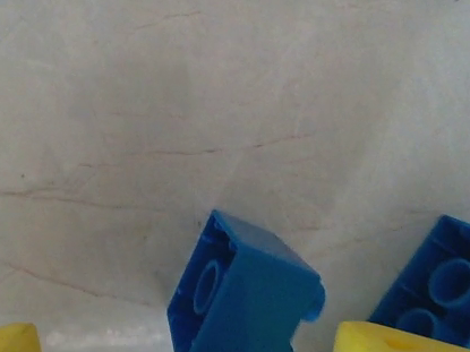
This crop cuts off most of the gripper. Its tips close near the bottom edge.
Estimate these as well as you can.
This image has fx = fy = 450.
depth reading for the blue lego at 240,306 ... 9 cm
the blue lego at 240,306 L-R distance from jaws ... right 1 cm
